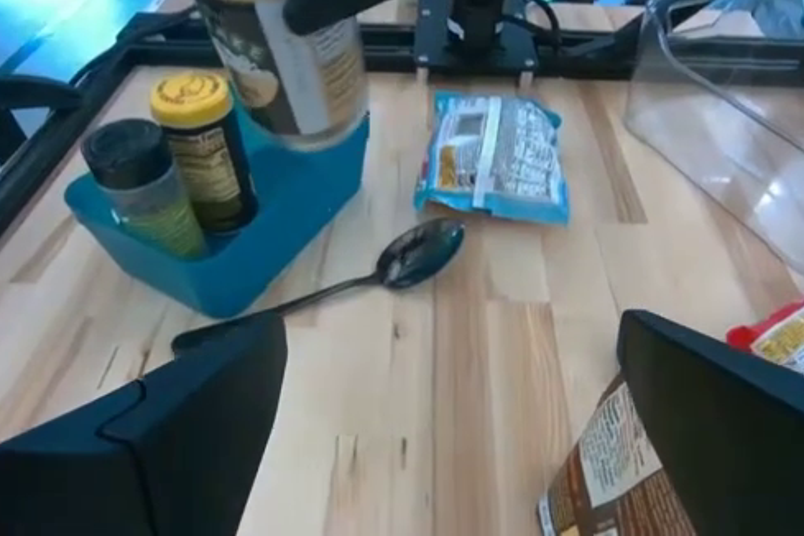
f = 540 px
### If the arm reached for the image centre instead of the dark-lidded jar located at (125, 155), which way would it be off from the dark-lidded jar, right or left? Return JSON.
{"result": "right"}

### After rotating the image a quarter turn to the right, would the beef flavor ramen packet located at (492, 173) sit below or above the dark-lidded jar? Return JSON.
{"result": "below"}

